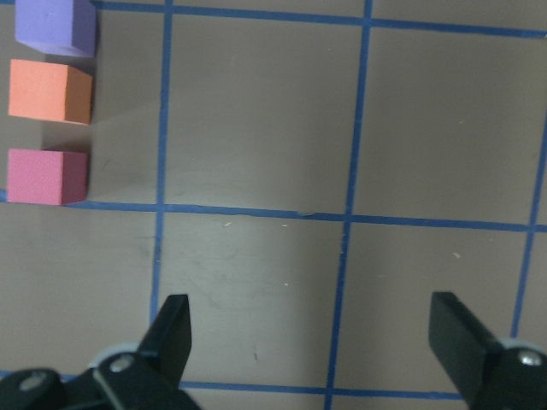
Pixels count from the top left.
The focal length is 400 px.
Q: i need the depth for pixel (x=191, y=108)
A: 0.491 m
Q: In the actual world, pixel (x=4, y=308) is how far from pixel (x=191, y=108)?
A: 0.357 m
Q: Depth estimate for pixel (x=343, y=73), please.
A: 0.489 m
Q: For this image, determine the depth of pixel (x=4, y=308).
A: 0.516 m
Q: depth from camera for pixel (x=62, y=207)
A: 0.502 m
Q: how far away is pixel (x=353, y=311) from the camera in this shot
A: 0.525 m
